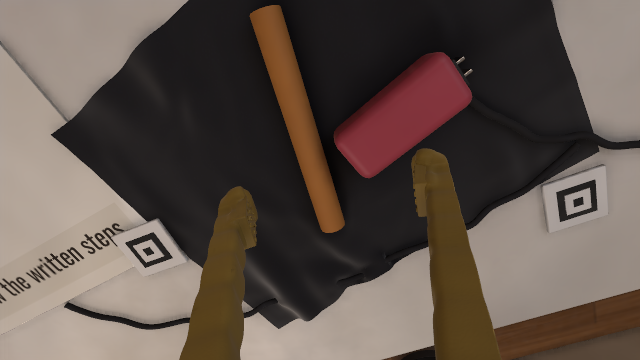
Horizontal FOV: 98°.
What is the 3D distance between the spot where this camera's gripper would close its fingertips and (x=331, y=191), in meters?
0.12

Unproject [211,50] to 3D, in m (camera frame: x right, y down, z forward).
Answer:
(-0.103, -0.123, 0.266)

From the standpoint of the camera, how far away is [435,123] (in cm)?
24.5

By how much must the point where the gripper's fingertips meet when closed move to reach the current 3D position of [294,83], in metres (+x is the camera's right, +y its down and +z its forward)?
(-0.030, -0.090, 0.079)

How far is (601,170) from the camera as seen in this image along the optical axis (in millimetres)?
302

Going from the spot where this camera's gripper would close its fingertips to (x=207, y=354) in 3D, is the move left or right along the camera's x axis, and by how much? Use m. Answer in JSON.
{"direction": "left", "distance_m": 0.035}

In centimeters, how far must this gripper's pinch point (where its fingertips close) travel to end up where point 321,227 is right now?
14.5

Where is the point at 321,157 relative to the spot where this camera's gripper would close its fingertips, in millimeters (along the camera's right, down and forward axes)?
(-5, -26, 107)

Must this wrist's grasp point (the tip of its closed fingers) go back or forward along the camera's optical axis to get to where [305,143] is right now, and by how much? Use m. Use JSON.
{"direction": "forward", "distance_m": 0.096}

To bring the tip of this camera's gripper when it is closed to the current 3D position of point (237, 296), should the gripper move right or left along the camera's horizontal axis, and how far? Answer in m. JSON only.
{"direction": "left", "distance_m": 0.036}

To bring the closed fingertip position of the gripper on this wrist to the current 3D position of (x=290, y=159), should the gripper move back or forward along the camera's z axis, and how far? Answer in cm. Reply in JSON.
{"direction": "forward", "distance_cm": 13.1}

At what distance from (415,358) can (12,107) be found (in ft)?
2.51

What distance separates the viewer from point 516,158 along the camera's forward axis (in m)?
0.30

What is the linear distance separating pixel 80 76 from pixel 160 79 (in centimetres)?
8.3

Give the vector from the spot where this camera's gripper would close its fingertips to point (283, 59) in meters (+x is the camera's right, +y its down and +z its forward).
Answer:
(-0.038, -0.108, 0.070)

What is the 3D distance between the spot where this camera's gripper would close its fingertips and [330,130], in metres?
0.13

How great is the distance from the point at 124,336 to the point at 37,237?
0.586 feet

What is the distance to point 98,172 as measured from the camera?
306 millimetres

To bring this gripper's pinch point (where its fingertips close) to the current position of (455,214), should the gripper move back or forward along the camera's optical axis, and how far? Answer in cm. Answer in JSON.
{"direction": "back", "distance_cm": 7.1}

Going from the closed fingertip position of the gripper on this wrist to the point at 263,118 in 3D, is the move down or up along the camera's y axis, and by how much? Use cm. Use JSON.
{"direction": "up", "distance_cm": 6.7}
